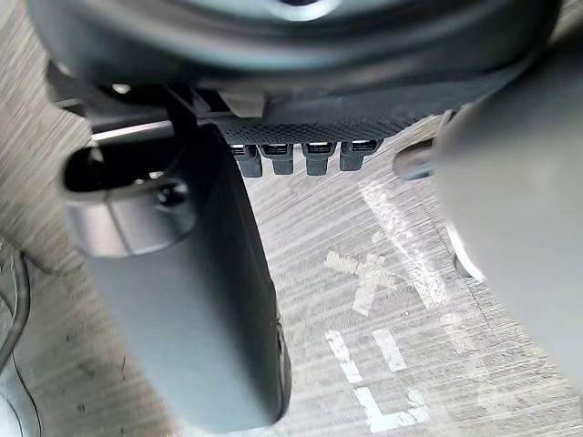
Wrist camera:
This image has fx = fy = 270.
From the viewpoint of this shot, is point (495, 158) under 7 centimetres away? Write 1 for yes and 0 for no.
0
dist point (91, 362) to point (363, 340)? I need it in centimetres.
About 111 centimetres.
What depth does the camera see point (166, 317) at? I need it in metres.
About 0.05 metres.
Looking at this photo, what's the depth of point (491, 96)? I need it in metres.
About 0.10 metres.
